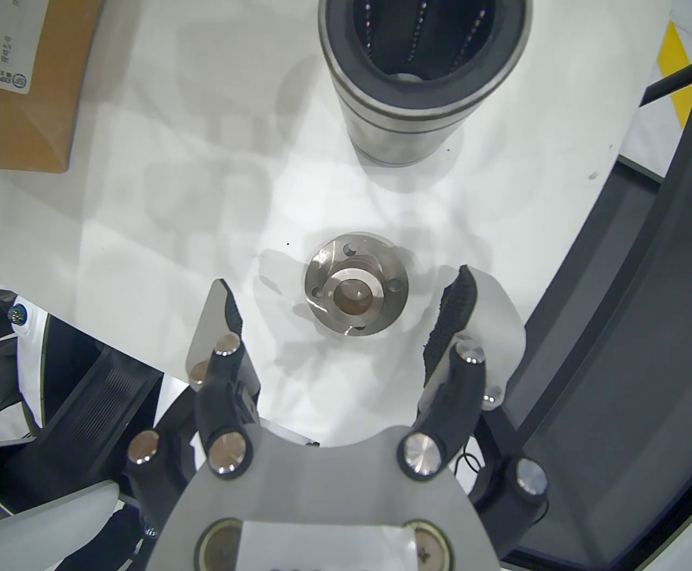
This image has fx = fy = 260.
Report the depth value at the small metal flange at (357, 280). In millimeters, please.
Approximately 128 mm.

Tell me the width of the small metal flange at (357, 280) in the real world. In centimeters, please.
I'd say 5.5 cm.

